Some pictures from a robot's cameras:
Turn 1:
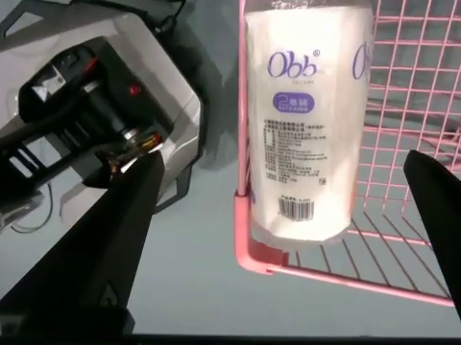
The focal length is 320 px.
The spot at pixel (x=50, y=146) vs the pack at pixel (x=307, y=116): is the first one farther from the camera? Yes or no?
Yes
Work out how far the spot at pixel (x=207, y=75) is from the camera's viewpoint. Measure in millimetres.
849
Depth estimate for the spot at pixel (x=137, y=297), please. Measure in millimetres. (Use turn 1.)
1299
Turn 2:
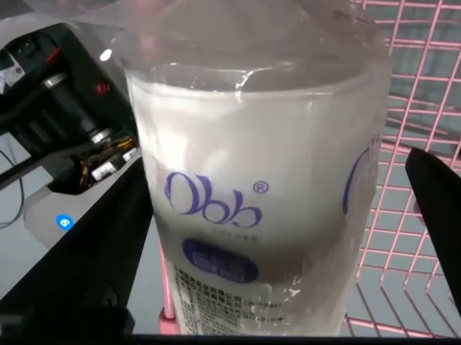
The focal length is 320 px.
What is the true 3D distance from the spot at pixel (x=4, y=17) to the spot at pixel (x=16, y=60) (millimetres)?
107
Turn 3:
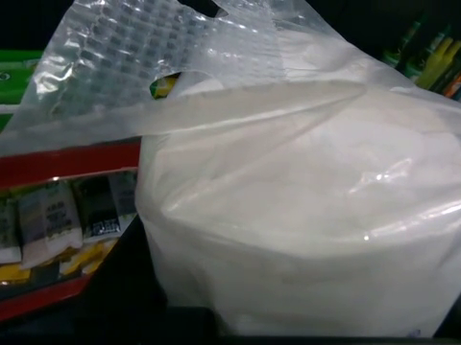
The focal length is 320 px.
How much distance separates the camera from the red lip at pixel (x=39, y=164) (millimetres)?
392
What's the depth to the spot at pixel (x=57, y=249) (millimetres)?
666
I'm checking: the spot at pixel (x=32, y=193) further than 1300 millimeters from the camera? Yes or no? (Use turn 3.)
No
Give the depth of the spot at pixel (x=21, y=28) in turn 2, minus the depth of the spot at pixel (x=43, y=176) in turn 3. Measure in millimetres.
223
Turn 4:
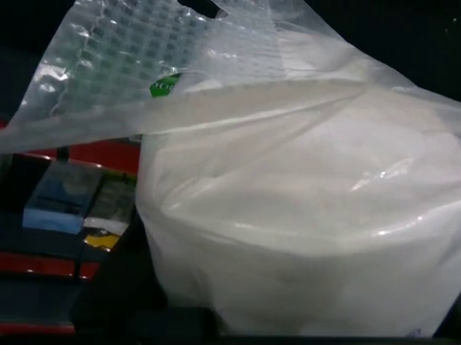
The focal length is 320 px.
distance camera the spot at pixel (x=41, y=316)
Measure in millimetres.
702
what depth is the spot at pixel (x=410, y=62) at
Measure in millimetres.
618
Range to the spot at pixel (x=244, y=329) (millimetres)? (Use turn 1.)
1210
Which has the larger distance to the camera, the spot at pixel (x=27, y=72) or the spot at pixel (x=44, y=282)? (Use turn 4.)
spot at pixel (x=44, y=282)
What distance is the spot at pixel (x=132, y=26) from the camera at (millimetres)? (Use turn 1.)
695
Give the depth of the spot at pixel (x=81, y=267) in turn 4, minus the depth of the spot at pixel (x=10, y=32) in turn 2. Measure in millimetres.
100
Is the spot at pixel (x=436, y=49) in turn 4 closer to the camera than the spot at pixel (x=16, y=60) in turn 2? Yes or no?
Yes
